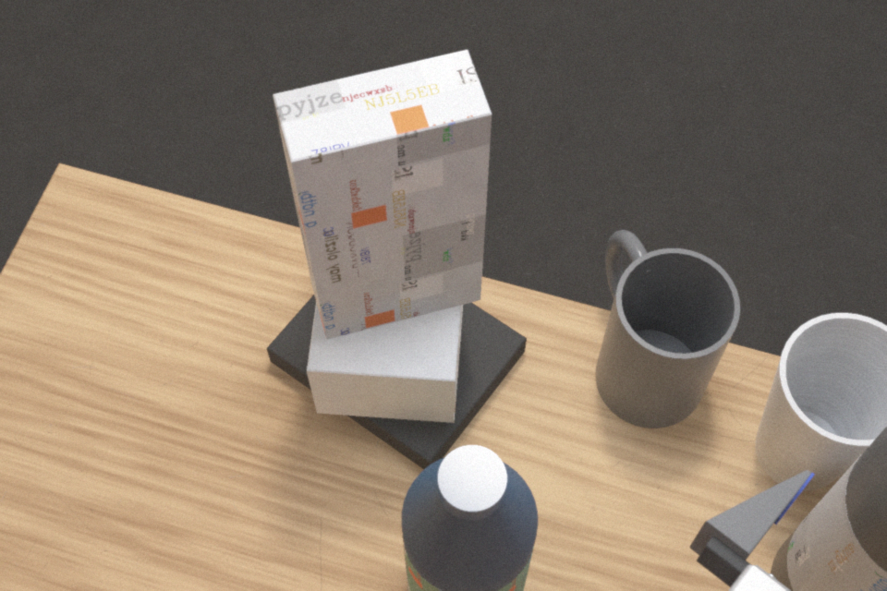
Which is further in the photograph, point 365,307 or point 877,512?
point 365,307

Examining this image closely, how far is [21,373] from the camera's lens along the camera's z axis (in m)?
0.771

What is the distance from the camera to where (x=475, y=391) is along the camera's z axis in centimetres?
74.2

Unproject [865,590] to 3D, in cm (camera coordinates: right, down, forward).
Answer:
(20.2, 14.1, 59.2)

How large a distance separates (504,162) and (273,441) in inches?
49.78

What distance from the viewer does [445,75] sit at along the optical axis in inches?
21.55

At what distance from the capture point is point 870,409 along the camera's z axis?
0.705 meters

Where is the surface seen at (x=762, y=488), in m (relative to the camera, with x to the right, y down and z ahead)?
(0.190, 0.115, 0.737)

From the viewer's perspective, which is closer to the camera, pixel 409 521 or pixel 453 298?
pixel 409 521

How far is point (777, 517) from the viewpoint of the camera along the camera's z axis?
499 millimetres

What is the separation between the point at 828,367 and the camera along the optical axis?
0.710m

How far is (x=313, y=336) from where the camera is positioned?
688 mm

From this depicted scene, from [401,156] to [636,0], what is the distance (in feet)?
5.459

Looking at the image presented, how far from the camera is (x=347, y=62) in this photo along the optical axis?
205.3cm

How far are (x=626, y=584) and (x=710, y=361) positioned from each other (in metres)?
0.140

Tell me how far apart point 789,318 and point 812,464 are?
119.7cm

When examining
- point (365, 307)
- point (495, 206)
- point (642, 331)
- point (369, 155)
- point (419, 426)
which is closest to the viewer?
point (369, 155)
